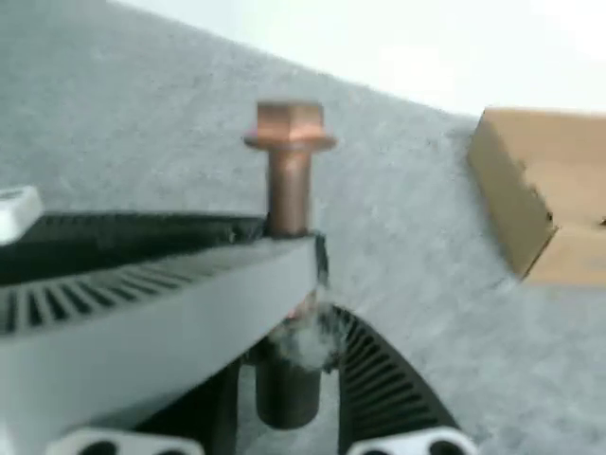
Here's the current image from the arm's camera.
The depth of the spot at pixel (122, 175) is 13.4 inches.
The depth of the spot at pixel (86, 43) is 20.6 inches.
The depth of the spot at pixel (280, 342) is 4.2 inches.
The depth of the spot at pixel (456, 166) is 15.5 inches.
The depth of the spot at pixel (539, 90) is 16.4 inches.
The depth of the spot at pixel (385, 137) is 16.4 inches.
